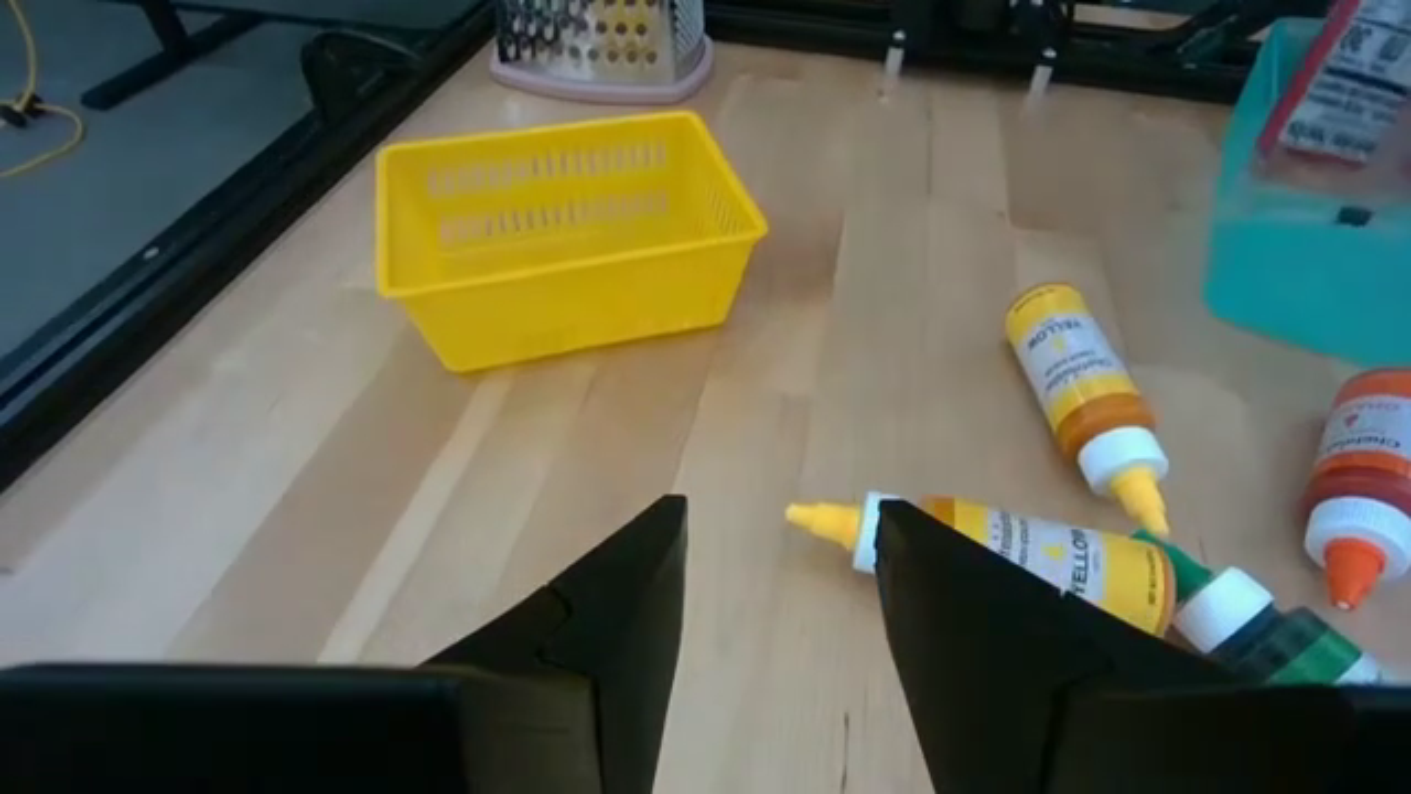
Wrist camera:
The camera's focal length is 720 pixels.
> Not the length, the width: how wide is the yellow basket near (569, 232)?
~15.1 cm
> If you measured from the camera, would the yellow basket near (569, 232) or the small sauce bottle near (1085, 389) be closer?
the small sauce bottle
